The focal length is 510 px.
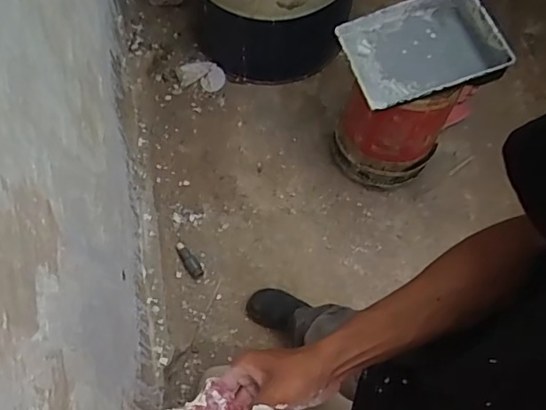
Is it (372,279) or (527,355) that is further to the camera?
(372,279)

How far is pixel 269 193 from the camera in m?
1.800

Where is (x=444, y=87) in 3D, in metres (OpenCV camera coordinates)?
(0.430, -0.294, 1.331)

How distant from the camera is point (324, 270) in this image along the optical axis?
1.689 m

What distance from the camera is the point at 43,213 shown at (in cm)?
74.8

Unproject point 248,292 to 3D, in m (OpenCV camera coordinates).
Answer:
(-0.079, 0.283, 1.642)

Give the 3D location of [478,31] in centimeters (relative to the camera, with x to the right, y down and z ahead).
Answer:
(55.9, -47.2, 145.9)

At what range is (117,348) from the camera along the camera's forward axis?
1053 millimetres

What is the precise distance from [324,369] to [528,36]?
2.085 metres

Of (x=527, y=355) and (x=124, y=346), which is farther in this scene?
(x=124, y=346)

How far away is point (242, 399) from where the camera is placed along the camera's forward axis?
507 mm

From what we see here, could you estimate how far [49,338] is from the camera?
0.684m

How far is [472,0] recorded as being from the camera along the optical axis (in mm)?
1389

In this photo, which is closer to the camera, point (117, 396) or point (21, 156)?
point (21, 156)

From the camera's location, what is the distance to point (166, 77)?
199.2cm

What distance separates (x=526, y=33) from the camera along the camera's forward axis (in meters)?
2.134

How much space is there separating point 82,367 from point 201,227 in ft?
3.082

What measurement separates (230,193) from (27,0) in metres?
1.029

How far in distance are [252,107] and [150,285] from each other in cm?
81.7

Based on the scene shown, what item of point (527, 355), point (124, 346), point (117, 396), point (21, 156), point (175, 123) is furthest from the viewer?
point (175, 123)

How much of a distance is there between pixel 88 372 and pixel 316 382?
0.499m

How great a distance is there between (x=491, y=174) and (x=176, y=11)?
1.387m

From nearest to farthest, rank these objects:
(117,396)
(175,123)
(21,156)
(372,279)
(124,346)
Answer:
(21,156)
(117,396)
(124,346)
(372,279)
(175,123)
